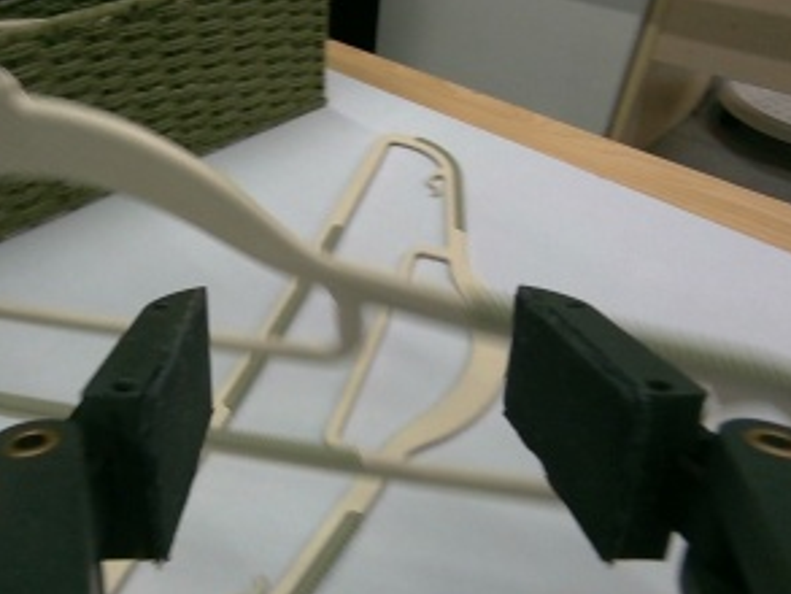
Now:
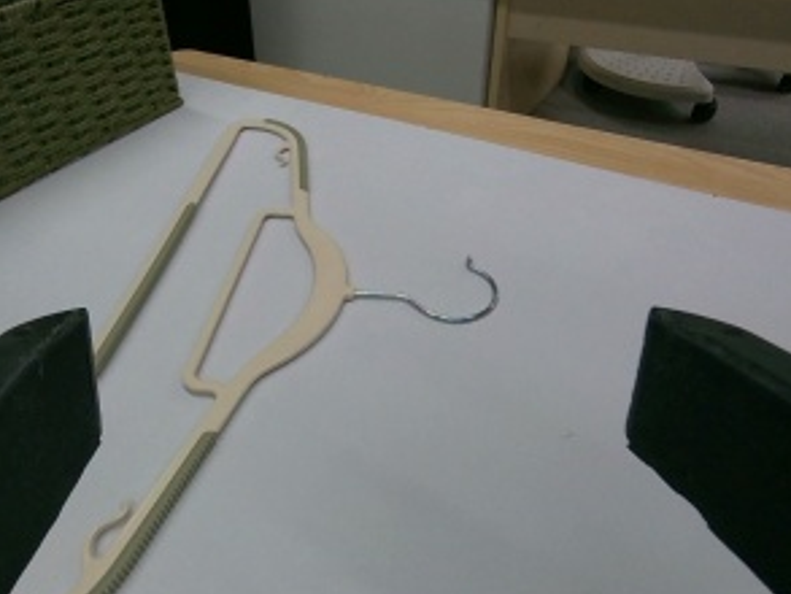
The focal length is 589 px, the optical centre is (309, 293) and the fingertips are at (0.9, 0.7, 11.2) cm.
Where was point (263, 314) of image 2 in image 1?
[413, 374]
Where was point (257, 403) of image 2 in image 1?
[406, 485]
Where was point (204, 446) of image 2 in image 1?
[347, 529]
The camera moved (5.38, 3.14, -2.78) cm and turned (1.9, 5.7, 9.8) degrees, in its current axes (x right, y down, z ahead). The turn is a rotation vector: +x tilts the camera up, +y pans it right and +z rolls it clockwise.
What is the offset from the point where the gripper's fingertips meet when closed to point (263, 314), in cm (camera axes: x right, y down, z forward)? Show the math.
Match in image 1: (413, 374)
Lens distortion: small
Corrected for the turn = (413, 374) rotated by (-1.9, -5.7, -9.8) degrees = (368, 379)
Parallax in x = 368 − 263 = 105 px
Pixels from centre = 368 − 309 = 59 px
Depth = (focal length × move right − pixels from centre × move ahead) / parallax = (589 × 5.38 − 59 × (-2.78)) / 105 = (3168.82 − (-164.02)) / 105 = 3332.84 / 105 = 31.7 cm
Right of the camera = (x − centre x) × depth / focal length = (263 − 309) × 31.7 / 589 = -2.5 cm
Down from the camera = (y − centre y) × depth / focal length = (314 − 293) × 31.7 / 589 = 1.1 cm
Offset = (right, down, depth) − fingertips = (-2.5, 1.1, 31.7) − (0.9, 0.7, 11.2) = (-3.4, 0.4, 20.5) cm
Between the fingers? no
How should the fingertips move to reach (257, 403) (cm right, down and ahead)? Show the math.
Match in image 1: (406, 485)
Lens distortion: small
Corrected for the turn = (406, 485) rotated by (-1.9, -5.7, -9.8) degrees = (380, 490)
Parallax in x = 380 − 257 = 123 px
Pixels from centre = 380 − 309 = 71 px
Depth = (focal length × move right − pixels from centre × move ahead) / parallax = (589 × 5.38 − 71 × (-2.78)) / 123 = (3168.82 − (-197.38)) / 123 = 3366.2 / 123 = 27.4 cm
Right of the camera = (x − centre x) × depth / focal length = (257 − 309) × 27.4 / 589 = -2.4 cm
Down from the camera = (y − centre y) × depth / focal length = (403 − 293) × 27.4 / 589 = 5.1 cm
Offset = (right, down, depth) − fingertips = (-2.4, 5.1, 27.4) − (0.9, 0.7, 11.2) = (-3.3, 4.4, 16.2) cm
Between the fingers? no
